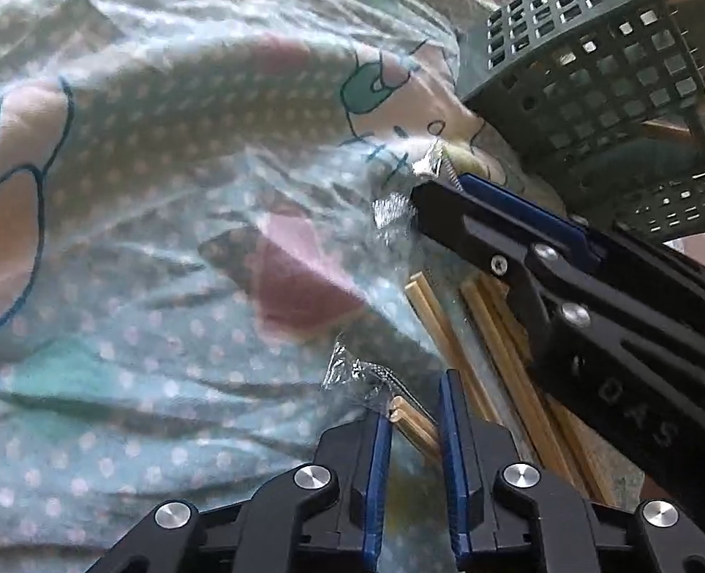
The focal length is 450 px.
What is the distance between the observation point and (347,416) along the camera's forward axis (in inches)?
4.33

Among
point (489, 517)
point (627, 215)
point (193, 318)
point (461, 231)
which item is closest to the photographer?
point (489, 517)

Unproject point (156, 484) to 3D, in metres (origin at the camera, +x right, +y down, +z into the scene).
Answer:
(-0.040, 0.038, 0.077)

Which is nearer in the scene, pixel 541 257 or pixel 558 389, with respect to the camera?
pixel 558 389

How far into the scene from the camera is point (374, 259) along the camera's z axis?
0.129 m

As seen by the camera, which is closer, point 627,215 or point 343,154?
point 343,154

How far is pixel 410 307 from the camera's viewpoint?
0.134m

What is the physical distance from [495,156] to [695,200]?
13.6 cm

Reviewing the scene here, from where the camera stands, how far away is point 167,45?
3.45 inches

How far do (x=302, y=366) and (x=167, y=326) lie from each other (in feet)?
0.110

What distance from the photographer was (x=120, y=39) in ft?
0.290

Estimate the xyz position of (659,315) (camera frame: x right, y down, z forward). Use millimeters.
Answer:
(77, 7, 95)

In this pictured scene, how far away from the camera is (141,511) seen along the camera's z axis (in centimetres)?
7.3

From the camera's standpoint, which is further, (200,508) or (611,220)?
(611,220)

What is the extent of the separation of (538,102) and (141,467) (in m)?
0.205

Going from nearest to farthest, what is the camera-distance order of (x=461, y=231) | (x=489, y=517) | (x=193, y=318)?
(x=489, y=517) < (x=193, y=318) < (x=461, y=231)

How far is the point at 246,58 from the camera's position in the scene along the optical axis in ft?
0.336

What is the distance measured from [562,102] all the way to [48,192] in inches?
7.93

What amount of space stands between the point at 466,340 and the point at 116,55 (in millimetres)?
131

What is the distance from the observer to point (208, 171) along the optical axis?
10.1cm

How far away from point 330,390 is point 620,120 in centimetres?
18.3

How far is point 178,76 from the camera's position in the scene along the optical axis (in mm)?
90

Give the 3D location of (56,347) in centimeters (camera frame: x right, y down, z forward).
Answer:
(-5.7, 1.1, 7.2)
